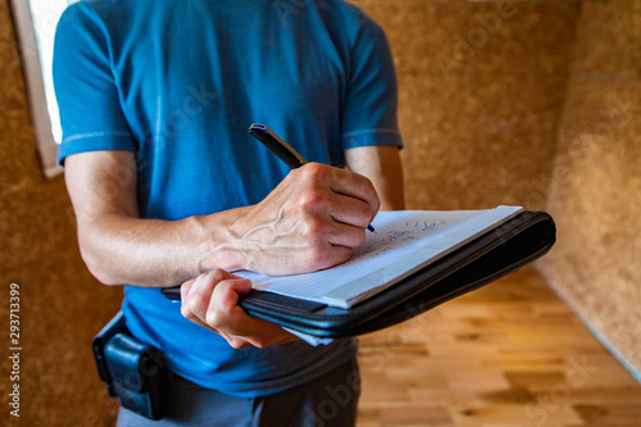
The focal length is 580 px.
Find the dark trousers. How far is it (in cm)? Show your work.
Pixel: (262, 410)
Edges: (118, 416), (357, 398)
Span in the image = sqrt((357 - 118)^2 + (416 - 398)^2) = 240 px
True span ≈ 29.1 cm
Depth = focal length * true span / span in the image = 580 * 29.1 / 240 = 70.3 cm
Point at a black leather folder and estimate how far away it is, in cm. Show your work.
Pixel: (413, 287)
Edges: (167, 295), (555, 237)
Span in the image = sqrt((555 - 167)^2 + (295 - 237)^2) = 392 px
True span ≈ 30.6 cm
Depth = focal length * true span / span in the image = 580 * 30.6 / 392 = 45.3 cm
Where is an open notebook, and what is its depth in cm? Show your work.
Pixel: (386, 255)
Edges: (255, 289), (517, 207)
Span in the image = sqrt((517 - 255)^2 + (289 - 207)^2) = 275 px
True span ≈ 23.0 cm
Depth = focal length * true span / span in the image = 580 * 23.0 / 275 = 48.5 cm
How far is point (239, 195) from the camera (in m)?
0.677
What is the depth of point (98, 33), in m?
0.634
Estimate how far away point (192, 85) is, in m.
0.664
